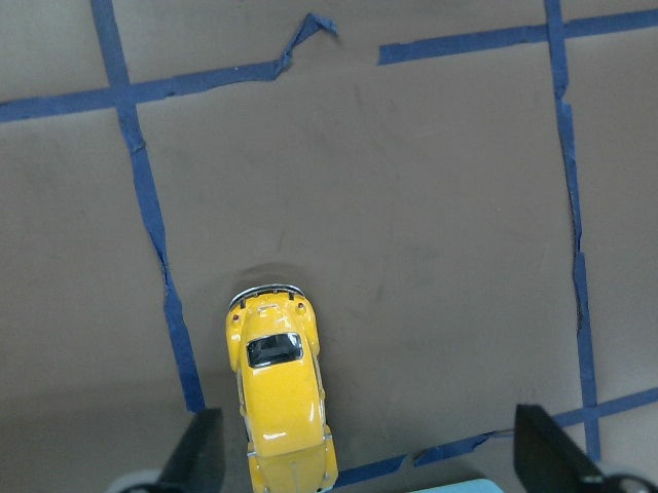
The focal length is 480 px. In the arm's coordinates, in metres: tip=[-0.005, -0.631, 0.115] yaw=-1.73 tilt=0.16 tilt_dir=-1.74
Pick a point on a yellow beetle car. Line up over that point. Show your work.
Yellow beetle car: pixel (272, 343)
Where the gripper would land: (321, 329)
Error right in the picture ~ -0.028 m
Error up in the picture ~ 0.004 m
Picture right, in the arm's axes = (cos(yaw), sin(yaw)) = (cos(-1.73), sin(-1.73)) = (-0.159, -0.987)
Picture up, in the arm's axes = (-sin(yaw), cos(yaw)) = (0.987, -0.159)
Move = error right * picture right + error up * picture up = -0.028 * (-0.159, -0.987) + 0.004 * (0.987, -0.159) = (0.008, 0.027) m
Target = tip + move = (-0.005, -0.631) + (0.008, 0.027) = (0.003, -0.604) m
Length of the move = sqrt(0.008**2 + 0.027**2) = 0.028 m
Lined up before moving (within 0.02 m)? 0.028 >= 0.02, so no
